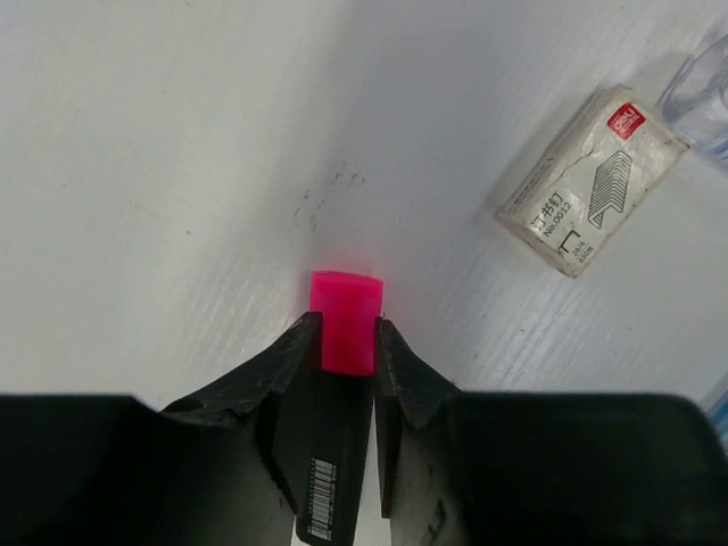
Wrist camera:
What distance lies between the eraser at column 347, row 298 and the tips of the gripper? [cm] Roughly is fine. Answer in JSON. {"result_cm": 1}
